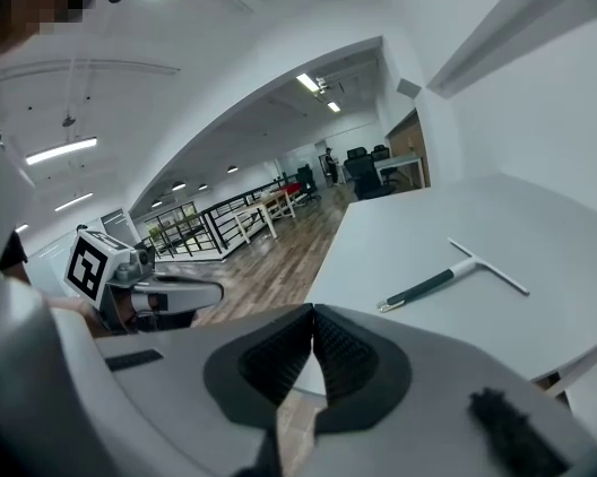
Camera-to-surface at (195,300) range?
18.8 cm.
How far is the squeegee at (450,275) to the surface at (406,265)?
12.4 cm.
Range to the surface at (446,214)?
49.8 cm.
